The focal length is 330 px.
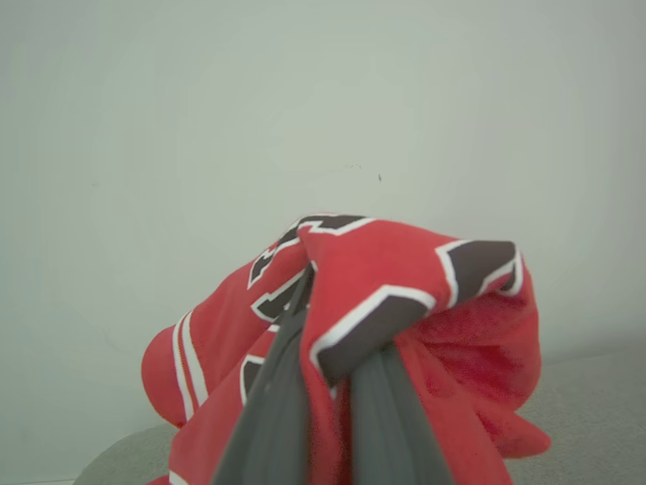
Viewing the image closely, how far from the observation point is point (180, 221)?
1.399 feet

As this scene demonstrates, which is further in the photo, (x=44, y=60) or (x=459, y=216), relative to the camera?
(x=459, y=216)

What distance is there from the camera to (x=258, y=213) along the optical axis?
1.429 ft

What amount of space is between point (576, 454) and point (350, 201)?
358 mm

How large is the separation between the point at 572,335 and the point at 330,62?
619 mm

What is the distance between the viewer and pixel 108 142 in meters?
0.385

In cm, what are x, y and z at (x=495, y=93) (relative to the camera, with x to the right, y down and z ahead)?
(22.7, -19.6, 42.0)

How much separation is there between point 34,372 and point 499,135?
74.7 centimetres

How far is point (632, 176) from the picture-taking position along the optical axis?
0.488m

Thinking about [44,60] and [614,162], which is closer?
[44,60]

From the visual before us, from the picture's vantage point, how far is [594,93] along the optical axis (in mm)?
436

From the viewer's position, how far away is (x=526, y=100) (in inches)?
16.85

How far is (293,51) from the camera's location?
377 mm

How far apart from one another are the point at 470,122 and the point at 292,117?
0.770 ft

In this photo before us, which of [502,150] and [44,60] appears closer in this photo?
[44,60]

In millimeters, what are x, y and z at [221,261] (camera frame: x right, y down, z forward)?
(-138, 26, 452)

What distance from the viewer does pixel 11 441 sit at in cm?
51.5

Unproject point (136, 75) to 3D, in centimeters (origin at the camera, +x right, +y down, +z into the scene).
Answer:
(-21.2, -19.0, 36.5)

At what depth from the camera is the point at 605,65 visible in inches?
16.70

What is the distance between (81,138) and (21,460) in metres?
0.554

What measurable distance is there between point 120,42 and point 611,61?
24.70 inches
